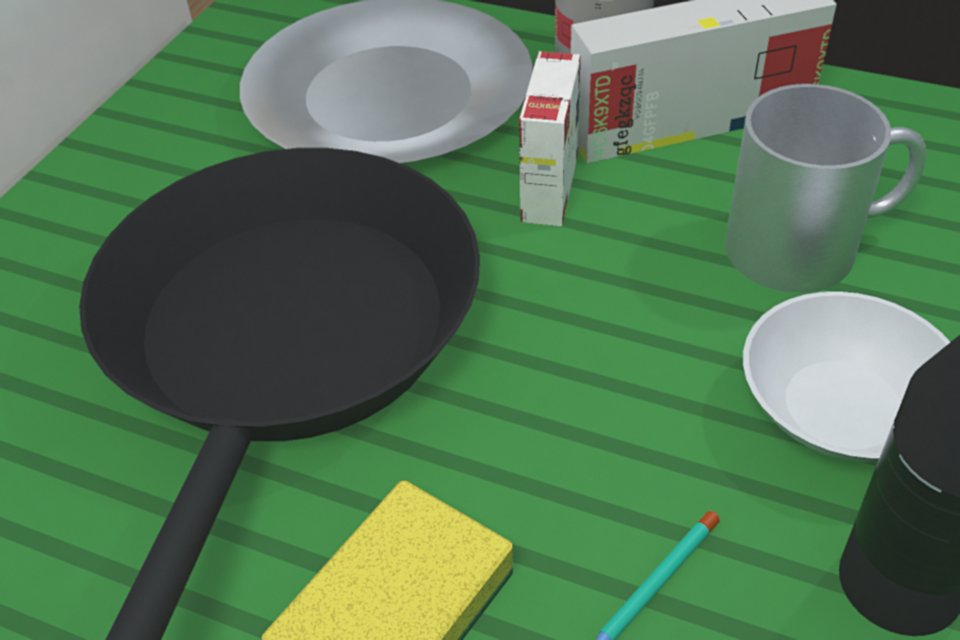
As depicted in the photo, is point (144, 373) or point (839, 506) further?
point (144, 373)

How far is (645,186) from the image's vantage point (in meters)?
0.757

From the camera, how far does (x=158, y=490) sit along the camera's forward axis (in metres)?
0.593

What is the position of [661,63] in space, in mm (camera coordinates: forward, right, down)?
(733, 124, -175)

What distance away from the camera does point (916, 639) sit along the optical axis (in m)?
0.516

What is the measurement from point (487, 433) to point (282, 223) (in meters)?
0.230

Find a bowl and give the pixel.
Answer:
(837, 368)

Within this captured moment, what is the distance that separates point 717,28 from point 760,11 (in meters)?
0.037

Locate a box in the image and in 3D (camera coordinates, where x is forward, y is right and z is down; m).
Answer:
(690,69), at (0.744, 0.146, -0.174)

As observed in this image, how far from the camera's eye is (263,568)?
0.557 m

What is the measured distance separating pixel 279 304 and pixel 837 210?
1.139 ft

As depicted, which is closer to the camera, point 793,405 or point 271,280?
point 793,405

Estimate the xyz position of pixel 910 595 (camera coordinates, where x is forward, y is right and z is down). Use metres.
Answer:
(0.493, 0.198, 0.127)

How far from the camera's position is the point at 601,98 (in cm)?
73.9

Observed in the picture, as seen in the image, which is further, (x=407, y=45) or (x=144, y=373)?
(x=407, y=45)

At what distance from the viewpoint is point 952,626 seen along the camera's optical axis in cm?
52.0

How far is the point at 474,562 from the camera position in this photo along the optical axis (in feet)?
1.715

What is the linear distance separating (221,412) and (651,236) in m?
0.304

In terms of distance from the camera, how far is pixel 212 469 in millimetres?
540
